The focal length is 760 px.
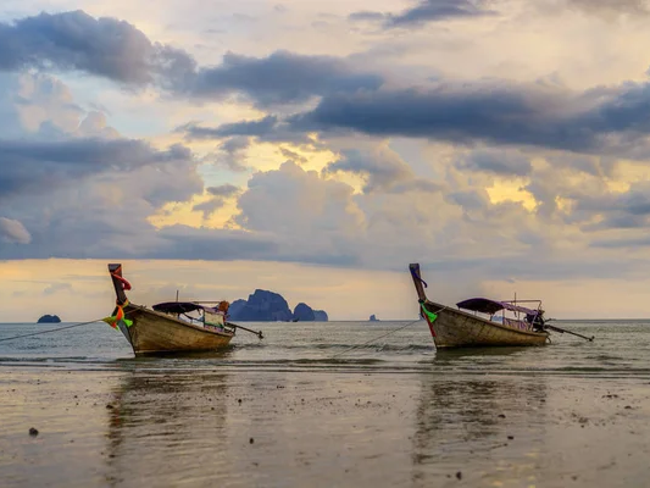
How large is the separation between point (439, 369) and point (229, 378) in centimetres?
1079

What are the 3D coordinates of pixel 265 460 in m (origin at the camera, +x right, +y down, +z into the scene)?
(-1.05, 3.80, 13.34)

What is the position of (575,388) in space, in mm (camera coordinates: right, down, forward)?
(8617, 4984, 26072)

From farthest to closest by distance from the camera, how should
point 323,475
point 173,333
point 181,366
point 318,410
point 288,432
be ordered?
point 173,333, point 181,366, point 318,410, point 288,432, point 323,475

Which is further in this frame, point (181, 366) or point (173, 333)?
point (173, 333)

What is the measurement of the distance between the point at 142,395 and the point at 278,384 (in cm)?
578

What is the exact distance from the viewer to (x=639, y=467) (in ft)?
41.4

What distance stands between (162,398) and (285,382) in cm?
699

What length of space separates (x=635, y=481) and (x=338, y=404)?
1058cm

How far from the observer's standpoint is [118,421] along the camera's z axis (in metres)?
18.1

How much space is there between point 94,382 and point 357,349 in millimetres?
38066

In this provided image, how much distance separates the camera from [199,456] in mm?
13594

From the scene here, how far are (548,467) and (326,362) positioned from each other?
31372 mm

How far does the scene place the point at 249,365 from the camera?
136ft

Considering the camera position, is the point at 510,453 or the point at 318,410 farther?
the point at 318,410

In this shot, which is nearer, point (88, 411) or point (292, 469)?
point (292, 469)

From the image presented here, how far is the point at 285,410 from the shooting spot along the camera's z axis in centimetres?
2003

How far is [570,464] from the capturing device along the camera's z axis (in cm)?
1287

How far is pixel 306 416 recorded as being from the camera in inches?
737

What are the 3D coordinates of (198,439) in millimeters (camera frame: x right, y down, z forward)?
(-2559, 3953, 15372)

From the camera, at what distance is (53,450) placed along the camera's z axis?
1443cm

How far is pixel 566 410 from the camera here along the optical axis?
64.8 ft

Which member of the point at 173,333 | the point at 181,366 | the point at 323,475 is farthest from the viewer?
the point at 173,333
